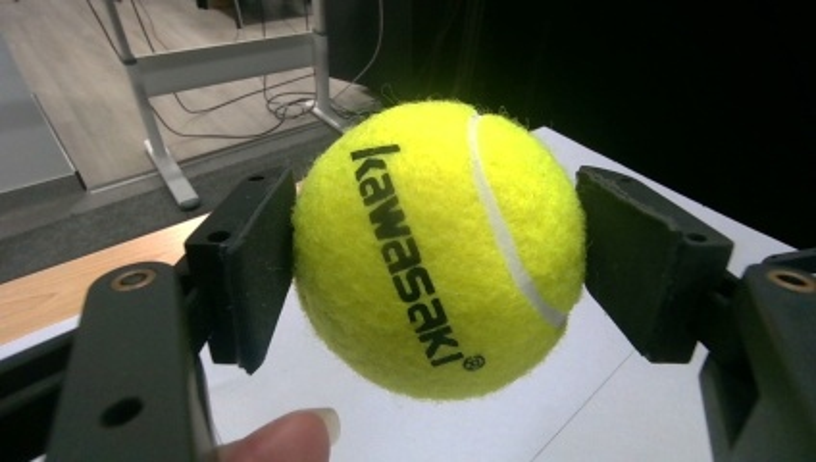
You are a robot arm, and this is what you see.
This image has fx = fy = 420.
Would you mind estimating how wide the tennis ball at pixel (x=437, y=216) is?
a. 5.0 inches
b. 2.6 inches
b
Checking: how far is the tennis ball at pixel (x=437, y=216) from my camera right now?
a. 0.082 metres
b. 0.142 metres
a
